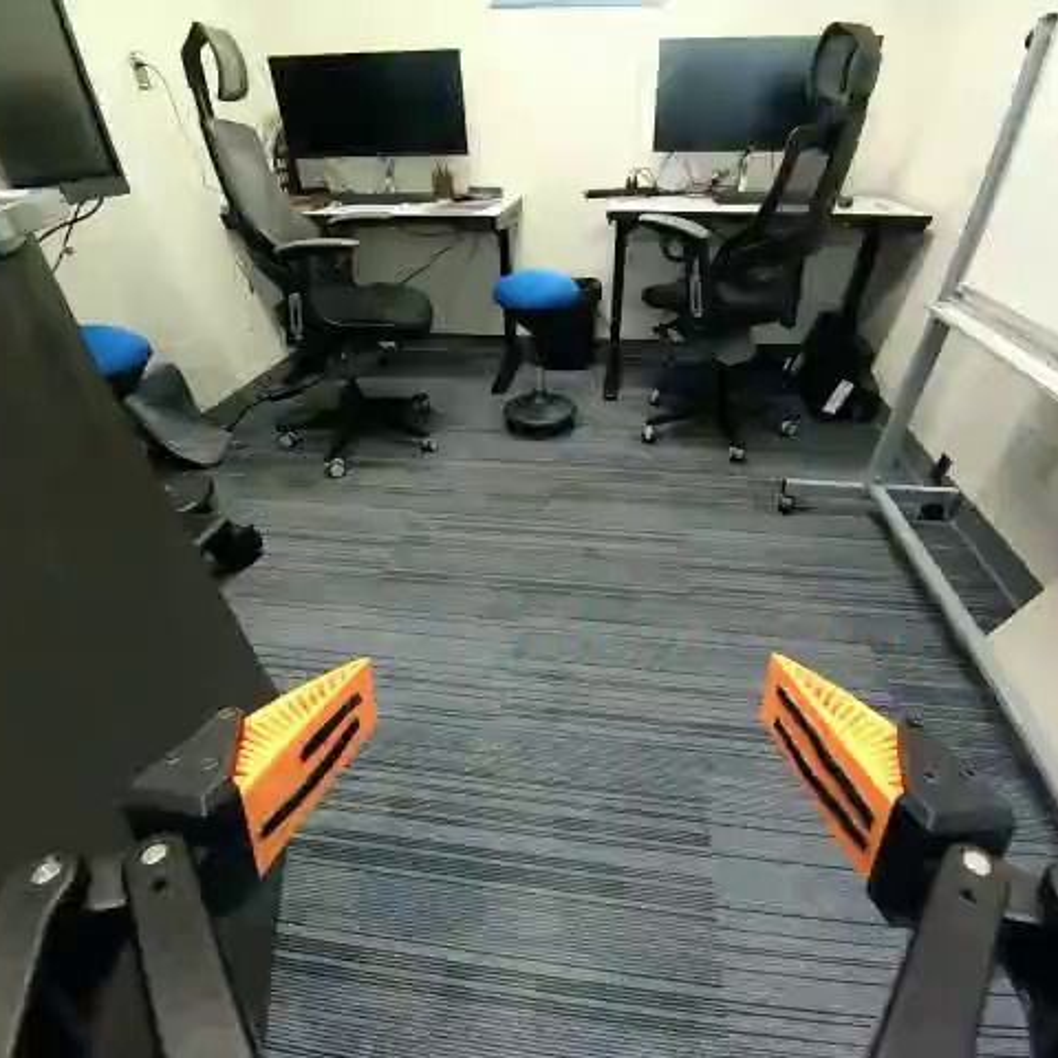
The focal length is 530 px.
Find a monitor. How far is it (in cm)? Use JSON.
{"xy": [375, 104], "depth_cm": 219.8}
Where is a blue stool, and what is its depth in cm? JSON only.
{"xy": [532, 296], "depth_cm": 186.4}
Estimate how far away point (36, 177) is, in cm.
114.6
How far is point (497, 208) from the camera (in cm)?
220.4
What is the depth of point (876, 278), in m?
2.394
